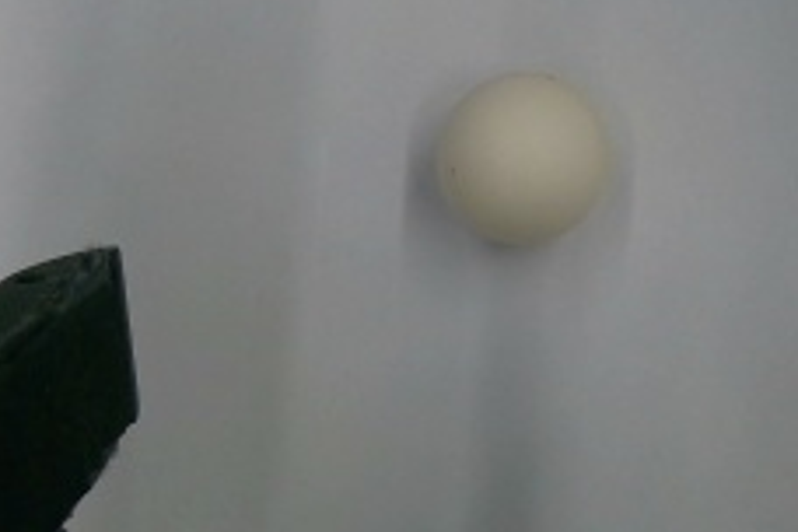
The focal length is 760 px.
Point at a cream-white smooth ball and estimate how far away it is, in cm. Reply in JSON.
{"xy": [523, 148], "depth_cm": 16.4}
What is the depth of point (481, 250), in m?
0.201
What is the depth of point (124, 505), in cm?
20.7
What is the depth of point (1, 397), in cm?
6.7
